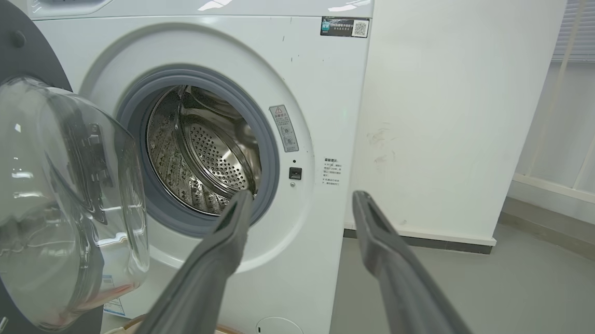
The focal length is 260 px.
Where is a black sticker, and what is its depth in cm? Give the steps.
Location: (344, 26)
Edges: (320, 25), (368, 28)
Apparent span = √((368 - 320)² + (28 - 25)²) = 48 px
Real span ≈ 6.9 cm
Depth = focal length · real span / apparent span = 260 · 6.9 / 48 = 37.4 cm
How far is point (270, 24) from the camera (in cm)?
37.8
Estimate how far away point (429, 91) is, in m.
0.905
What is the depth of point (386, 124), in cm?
96.5
